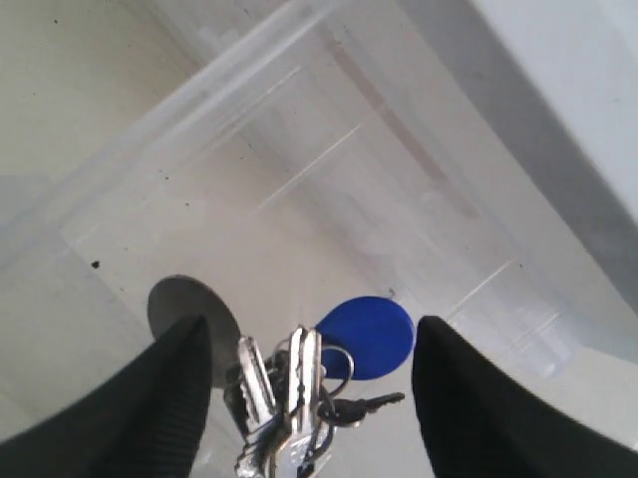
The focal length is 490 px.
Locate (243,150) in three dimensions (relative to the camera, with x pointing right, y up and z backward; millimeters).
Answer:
(-44, 40, -296)

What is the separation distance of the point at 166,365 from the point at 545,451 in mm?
63

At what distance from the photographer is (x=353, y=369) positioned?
14.6cm

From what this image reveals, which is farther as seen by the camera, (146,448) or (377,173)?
(377,173)

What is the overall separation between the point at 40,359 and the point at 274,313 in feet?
0.429

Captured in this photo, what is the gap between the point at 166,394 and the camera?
8.9cm

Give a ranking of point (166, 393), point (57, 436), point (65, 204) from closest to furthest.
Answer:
point (57, 436) → point (166, 393) → point (65, 204)

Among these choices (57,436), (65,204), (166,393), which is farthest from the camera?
(65,204)

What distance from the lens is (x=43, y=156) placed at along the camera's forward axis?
269mm

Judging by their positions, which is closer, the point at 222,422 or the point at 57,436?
the point at 57,436

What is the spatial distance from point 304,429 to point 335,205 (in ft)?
0.602

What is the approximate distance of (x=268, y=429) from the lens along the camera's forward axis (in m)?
0.140

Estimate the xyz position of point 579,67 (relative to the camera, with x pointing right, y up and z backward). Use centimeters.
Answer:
(4.5, 2.6, -8.5)

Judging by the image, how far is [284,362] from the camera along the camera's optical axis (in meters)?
0.141

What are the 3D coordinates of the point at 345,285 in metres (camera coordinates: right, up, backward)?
(0.018, -0.043, -0.313)

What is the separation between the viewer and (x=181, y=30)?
28.5 cm

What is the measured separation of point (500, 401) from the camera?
0.263 ft

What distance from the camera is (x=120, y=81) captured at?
0.279 metres

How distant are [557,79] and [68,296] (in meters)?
0.270

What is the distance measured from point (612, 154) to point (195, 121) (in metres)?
0.241

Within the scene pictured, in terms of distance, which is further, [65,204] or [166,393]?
[65,204]

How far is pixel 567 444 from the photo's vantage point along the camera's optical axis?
6.8 centimetres

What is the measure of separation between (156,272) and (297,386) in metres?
0.173
